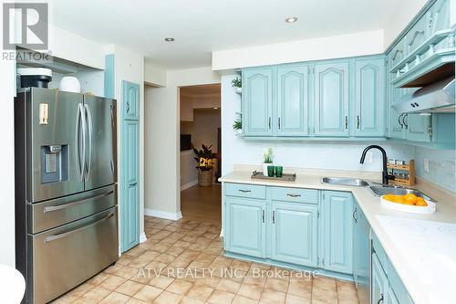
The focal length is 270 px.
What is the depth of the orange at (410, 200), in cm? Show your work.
Opposite edges: (403, 196), (416, 196)
Physical size ≈ 9.2 cm
Size in the image = 416 - 403 = 13 px
Distance = focal length × physical size / size in the image = 270 × 9.2 / 13 = 191.1 cm
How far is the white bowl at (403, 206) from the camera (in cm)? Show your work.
Opposite edges: (380, 203), (435, 208)
Physical size ≈ 36.4 cm
Size in the image = √((435 - 380)² + (208 - 203)²) = 55 px
Distance = focal length × physical size / size in the image = 270 × 36.4 / 55 = 178.7 cm
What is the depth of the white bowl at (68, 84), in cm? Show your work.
Opposite edges: (58, 87), (80, 87)
Physical size ≈ 21.2 cm
Size in the image = 80 - 58 = 22 px
Distance = focal length × physical size / size in the image = 270 × 21.2 / 22 = 260.2 cm
